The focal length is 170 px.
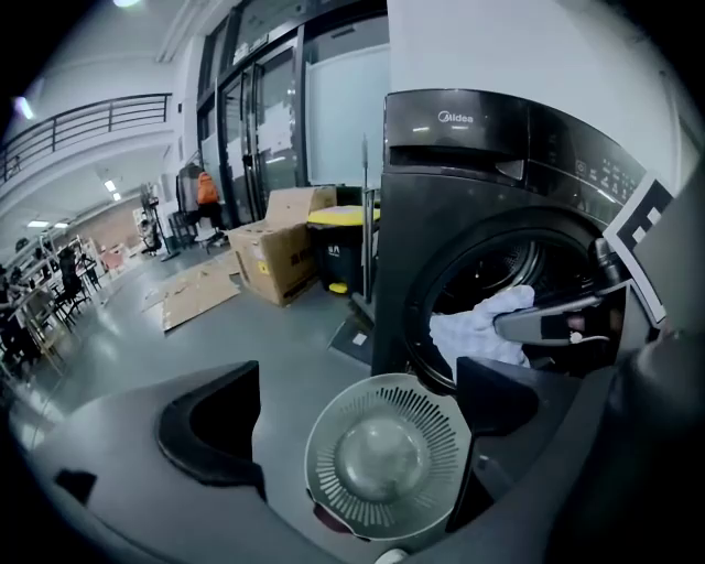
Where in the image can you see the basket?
(386,456)

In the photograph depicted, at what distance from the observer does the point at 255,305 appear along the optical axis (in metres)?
1.023

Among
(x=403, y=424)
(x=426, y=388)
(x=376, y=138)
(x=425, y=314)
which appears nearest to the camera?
(x=425, y=314)

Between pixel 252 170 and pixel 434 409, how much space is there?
2557 millimetres

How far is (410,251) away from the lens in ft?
0.886

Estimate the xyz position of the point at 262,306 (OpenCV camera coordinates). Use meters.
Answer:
(-0.629, 0.173, 1.017)

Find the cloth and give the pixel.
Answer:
[477,328]

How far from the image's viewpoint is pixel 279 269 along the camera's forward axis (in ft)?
3.033

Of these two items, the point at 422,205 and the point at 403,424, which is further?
the point at 403,424

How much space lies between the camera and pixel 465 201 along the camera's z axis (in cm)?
19.2

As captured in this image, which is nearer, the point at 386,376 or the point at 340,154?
the point at 386,376

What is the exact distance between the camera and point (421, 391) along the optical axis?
14.56 inches

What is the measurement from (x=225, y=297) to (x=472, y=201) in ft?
4.867

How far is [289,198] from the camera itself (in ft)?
3.629

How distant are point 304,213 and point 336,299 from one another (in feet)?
2.026

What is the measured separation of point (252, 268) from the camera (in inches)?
38.12

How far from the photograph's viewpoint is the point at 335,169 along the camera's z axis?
1338 millimetres

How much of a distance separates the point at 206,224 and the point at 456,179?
3.438 meters

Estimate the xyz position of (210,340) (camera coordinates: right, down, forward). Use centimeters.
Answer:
(-83.3, 34.3, 74.0)
